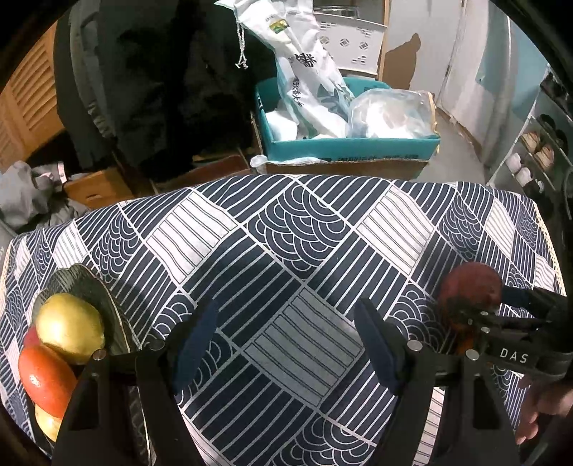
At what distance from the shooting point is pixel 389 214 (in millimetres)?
204

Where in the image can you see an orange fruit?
[44, 380]

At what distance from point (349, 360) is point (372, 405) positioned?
48mm

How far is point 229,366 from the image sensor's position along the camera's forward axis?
0.426 feet

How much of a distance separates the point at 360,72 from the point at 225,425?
725 mm

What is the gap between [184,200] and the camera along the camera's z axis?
203mm

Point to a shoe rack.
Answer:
(537,153)

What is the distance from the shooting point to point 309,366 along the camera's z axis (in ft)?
0.470

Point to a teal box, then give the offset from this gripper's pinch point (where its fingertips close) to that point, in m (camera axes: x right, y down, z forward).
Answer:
(351, 143), offset (0.105, -0.190, 0.181)

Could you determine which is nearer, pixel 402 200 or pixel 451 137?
pixel 402 200

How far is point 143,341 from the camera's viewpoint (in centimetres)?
14.8

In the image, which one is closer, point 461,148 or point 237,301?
point 237,301

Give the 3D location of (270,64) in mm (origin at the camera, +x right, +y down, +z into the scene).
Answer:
(-31, -391, 368)

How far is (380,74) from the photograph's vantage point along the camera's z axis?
1.456ft

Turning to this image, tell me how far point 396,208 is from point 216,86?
15.58 inches

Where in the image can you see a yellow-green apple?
(70, 328)

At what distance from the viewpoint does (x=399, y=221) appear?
20.4 cm

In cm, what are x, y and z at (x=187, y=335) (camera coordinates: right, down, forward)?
(-4.0, 3.9, 7.8)

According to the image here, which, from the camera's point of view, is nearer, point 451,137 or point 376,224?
point 376,224

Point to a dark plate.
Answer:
[89,286]

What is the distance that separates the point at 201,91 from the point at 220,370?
0.473 meters

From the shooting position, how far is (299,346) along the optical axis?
15.0 cm
